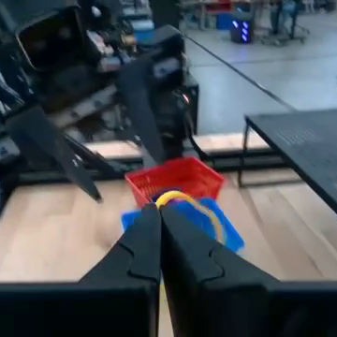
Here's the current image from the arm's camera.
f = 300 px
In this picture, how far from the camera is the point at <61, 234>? 51.5 cm, roughly.
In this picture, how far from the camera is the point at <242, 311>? 4.6 cm, roughly.
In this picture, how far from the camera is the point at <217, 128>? 282.1 cm, roughly.
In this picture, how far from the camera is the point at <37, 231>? 51.9 cm, roughly.
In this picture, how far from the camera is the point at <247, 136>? 58.0 cm, roughly.
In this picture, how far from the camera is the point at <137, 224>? 8.7 cm, roughly.
